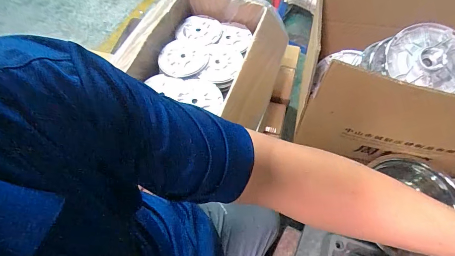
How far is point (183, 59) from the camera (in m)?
0.810
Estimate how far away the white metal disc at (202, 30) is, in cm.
87.8
